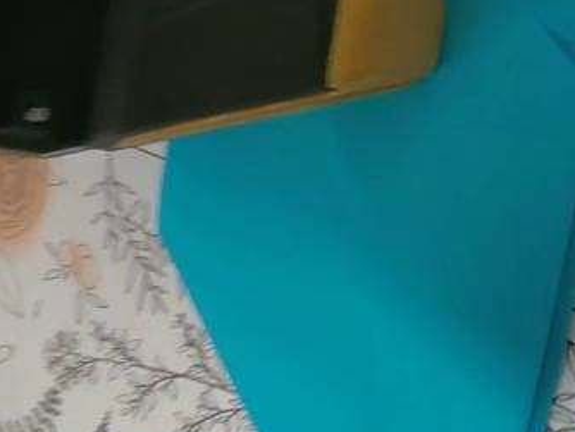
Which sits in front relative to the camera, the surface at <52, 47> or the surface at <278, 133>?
The surface at <52, 47> is nearer.
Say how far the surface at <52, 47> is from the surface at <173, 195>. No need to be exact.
Roughly 8 centimeters.
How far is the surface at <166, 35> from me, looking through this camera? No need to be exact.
Looks like 9 centimeters.
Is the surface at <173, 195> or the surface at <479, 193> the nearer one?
Closer: the surface at <479, 193>
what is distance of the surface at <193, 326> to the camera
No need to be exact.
Approximately 17 centimeters.
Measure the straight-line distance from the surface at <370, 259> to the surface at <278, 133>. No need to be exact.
Around 4 centimeters, point to point.
